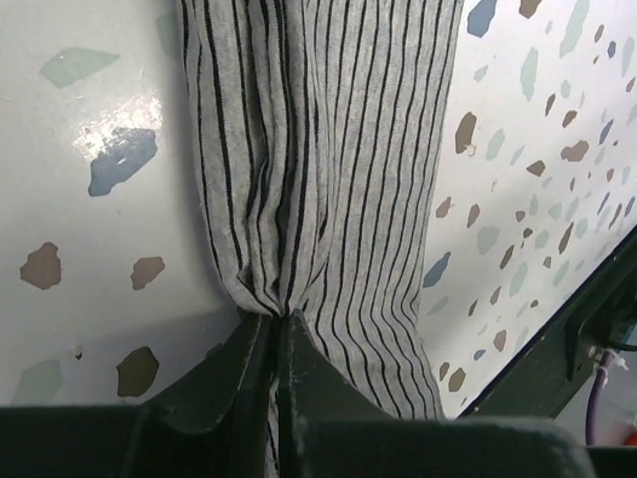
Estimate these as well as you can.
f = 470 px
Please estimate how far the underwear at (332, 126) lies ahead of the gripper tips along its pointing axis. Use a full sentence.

The forward distance from the fingertips along the gripper's pointing direction to the underwear at (332, 126) is 3.5cm.

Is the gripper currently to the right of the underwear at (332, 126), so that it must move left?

No

